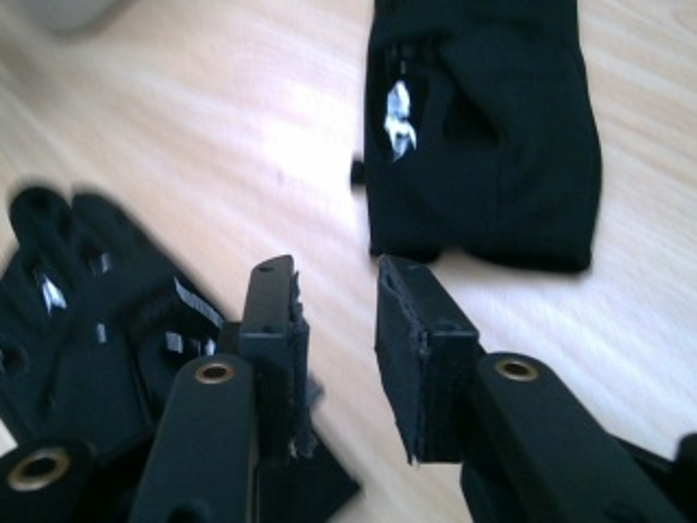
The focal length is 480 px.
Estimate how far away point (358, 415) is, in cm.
17.8
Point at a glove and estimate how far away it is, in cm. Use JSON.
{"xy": [72, 347], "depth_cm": 19.7}
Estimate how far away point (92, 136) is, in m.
0.262
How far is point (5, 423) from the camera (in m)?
0.197
